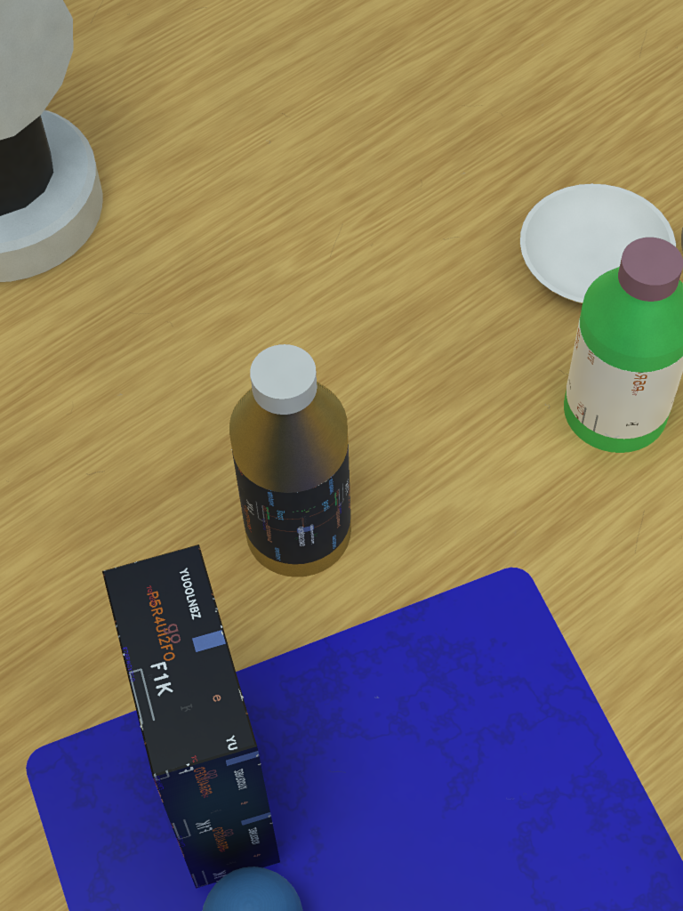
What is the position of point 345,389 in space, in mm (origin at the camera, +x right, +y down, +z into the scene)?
(2, -38, 857)

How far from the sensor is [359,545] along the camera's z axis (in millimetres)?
805

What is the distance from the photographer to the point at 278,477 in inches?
27.82

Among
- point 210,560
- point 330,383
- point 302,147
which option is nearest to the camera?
point 210,560

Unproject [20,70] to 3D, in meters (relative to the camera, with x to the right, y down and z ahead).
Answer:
(-0.170, -0.204, 0.793)

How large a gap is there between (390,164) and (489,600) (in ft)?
1.013

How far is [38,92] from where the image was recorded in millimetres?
814

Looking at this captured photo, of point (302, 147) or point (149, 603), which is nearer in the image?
point (149, 603)

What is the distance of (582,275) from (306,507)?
262 millimetres

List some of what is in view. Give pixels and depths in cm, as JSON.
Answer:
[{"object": "bottle", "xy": [292, 464], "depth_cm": 70.2}, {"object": "box", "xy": [192, 713], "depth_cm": 58.7}]

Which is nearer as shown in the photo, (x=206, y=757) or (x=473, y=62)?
(x=206, y=757)

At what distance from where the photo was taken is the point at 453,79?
0.982 metres

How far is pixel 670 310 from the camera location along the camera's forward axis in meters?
0.744

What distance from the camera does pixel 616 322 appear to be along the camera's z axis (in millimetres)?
749

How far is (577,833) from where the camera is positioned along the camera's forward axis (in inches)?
28.37

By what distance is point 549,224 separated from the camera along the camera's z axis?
0.906 meters

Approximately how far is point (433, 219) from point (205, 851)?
16.76 inches

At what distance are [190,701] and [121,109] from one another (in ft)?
1.668
